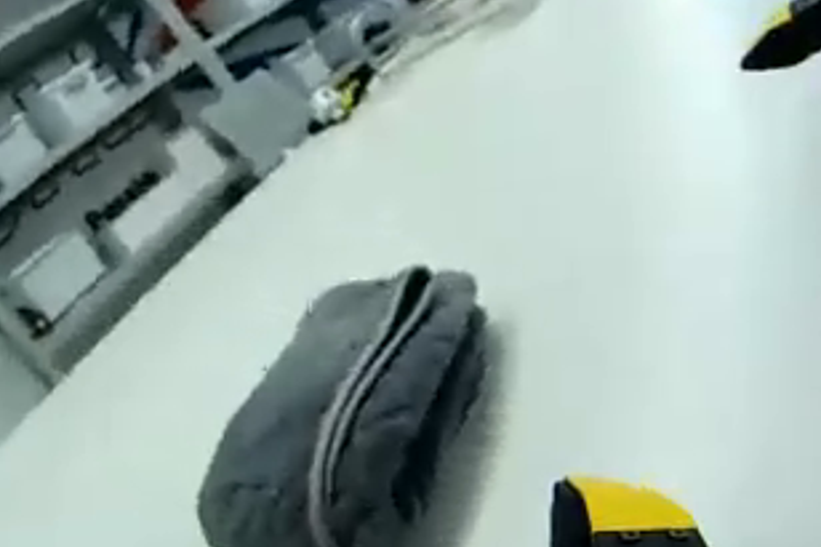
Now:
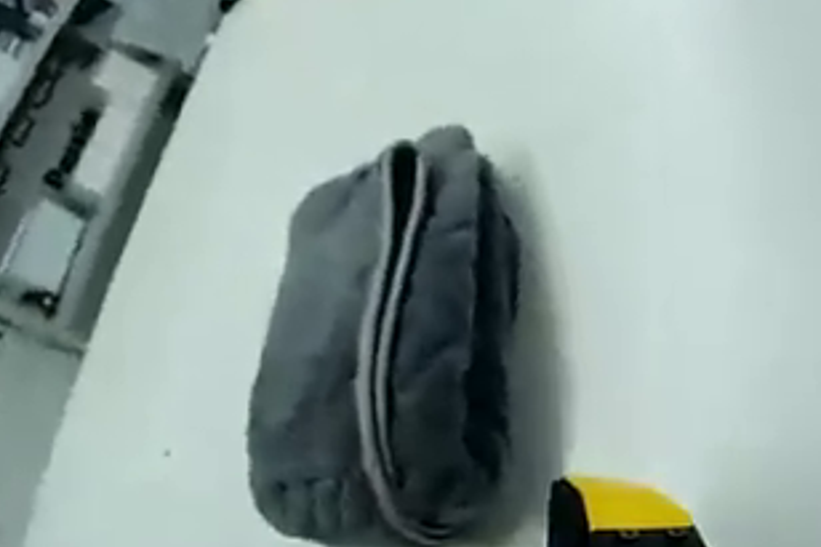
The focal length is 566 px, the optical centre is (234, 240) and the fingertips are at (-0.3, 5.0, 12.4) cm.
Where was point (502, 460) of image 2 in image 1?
[416, 515]
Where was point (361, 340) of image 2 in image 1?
[339, 388]
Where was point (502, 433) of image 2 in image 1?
[420, 499]
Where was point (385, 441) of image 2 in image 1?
[332, 465]
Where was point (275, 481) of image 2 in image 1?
[231, 482]
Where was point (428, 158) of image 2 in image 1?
[437, 285]
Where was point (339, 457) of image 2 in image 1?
[290, 468]
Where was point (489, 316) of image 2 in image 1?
[441, 410]
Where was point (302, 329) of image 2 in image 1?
[293, 378]
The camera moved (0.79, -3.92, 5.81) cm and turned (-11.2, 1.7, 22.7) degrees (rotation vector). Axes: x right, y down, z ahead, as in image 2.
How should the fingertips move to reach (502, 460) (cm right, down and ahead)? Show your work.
Match in image 1: (416, 515)
Lens distortion: significant, but it mostly cancels in the depth
Corrected for the turn = (416, 515) rotated by (11.2, -1.7, -22.7) degrees = (453, 309)
Shift in y = 309 - 460 = -151 px
Pixels from centre = 309 - 240 = 69 px
Depth = (focal length * move down - pixels from centre * move ahead) / shift = (566 * (-3.92) - 69 * 5.81) / (-151) = (-2218.72 - 400.89) / (-151) = -2619.61 / (-151) = 17.3 cm
Right of the camera: about 9.4 cm
Down from the camera: about 7.8 cm
From the fingertips = (right, down, depth) - fingertips = (9.4, 7.8, 17.3) - (-0.3, 5.0, 12.4) = (9.7, 2.8, 4.9) cm
If I closed now, would that point be between the fingertips? no
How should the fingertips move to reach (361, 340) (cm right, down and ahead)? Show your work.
Match in image 1: (339, 388)
Lens distortion: small
Corrected for the turn = (339, 388) rotated by (11.2, -1.7, -22.7) degrees = (346, 230)
Shift in y = 230 - 340 = -110 px
Pixels from centre = 230 - 240 = -10 px
Depth = (focal length * move down - pixels from centre * move ahead) / shift = (566 * (-3.92) - (-10) * 5.81) / (-110) = (-2218.72 - (-58.1)) / (-110) = -2160.62 / (-110) = 19.6 cm
Right of the camera = (x - centre x) * depth / focal length = (361 - 234) * 19.6 / 566 = 4.4 cm
Down from the camera = (y - centre y) * depth / focal length = (340 - 240) * 19.6 / 566 = 3.5 cm
From the fingertips = (right, down, depth) - fingertips = (4.4, 3.5, 19.6) - (-0.3, 5.0, 12.4) = (4.7, -1.5, 7.2) cm
If I closed now, would that point be between the fingertips? no
